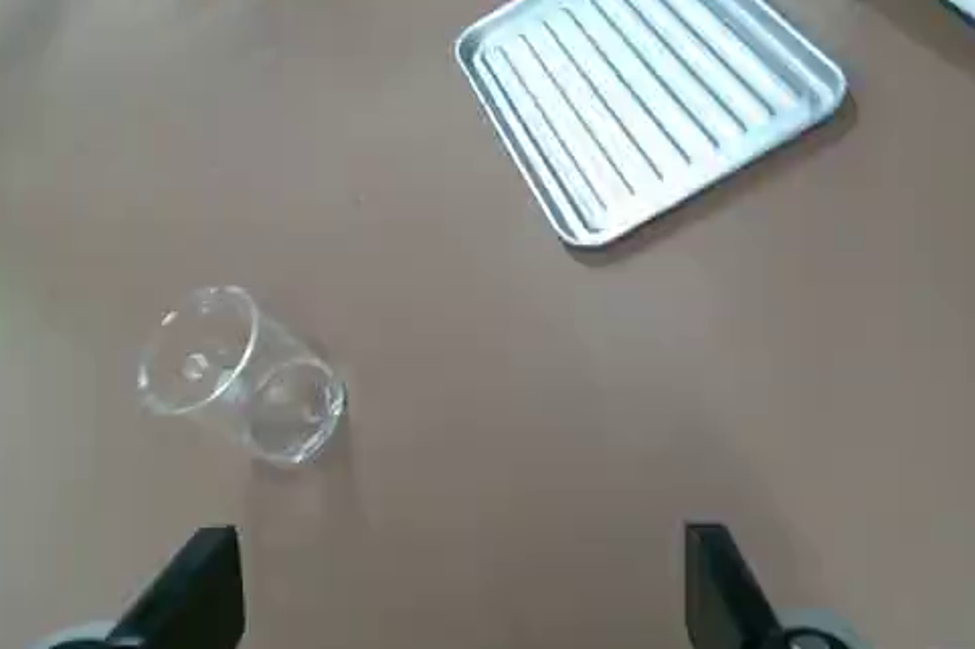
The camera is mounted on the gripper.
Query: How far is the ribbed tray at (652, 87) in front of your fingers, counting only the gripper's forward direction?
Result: Roughly 0.400 m.
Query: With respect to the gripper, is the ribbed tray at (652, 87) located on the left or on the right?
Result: Right.
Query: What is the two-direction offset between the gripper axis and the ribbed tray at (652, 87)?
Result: 0.103 m to the right and 0.125 m up.
